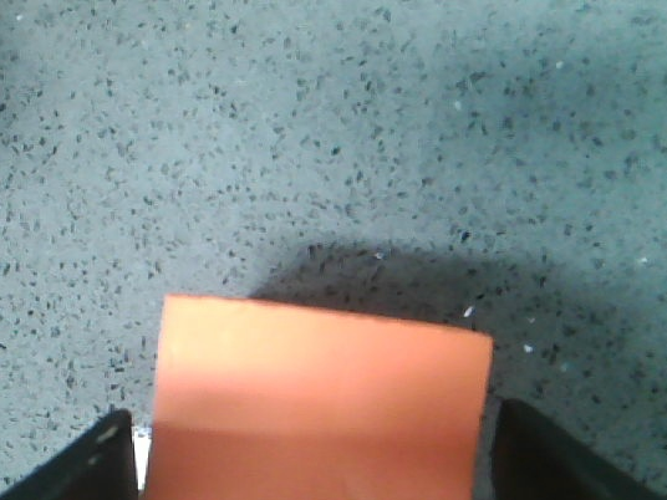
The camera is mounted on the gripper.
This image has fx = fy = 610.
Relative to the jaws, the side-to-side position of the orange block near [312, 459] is 3 mm to the left.
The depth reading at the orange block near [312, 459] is 108 mm.
